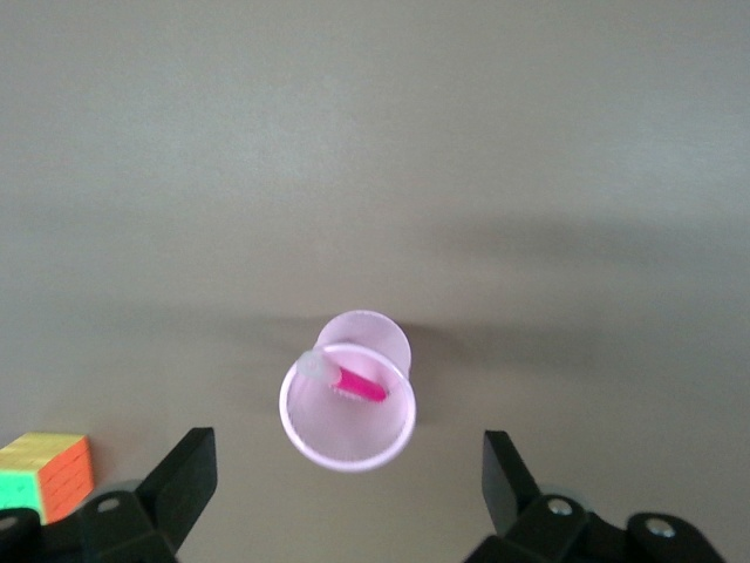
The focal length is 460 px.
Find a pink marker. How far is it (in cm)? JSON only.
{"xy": [313, 364], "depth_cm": 28.8}
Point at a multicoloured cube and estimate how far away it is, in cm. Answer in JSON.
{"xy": [45, 468], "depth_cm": 38.3}
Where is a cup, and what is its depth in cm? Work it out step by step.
Pixel: (347, 434)
Edge pixels: (339, 316), (353, 472)
Size in the image = √((353 − 339)² + (472 − 316)²) = 157 px
Real size ≈ 12.2 cm
Depth = focal length × real size ÷ size in the image = 460 × 12.2 ÷ 157 = 35.7 cm
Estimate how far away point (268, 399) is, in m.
0.408
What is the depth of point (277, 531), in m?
0.437
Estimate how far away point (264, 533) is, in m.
0.438
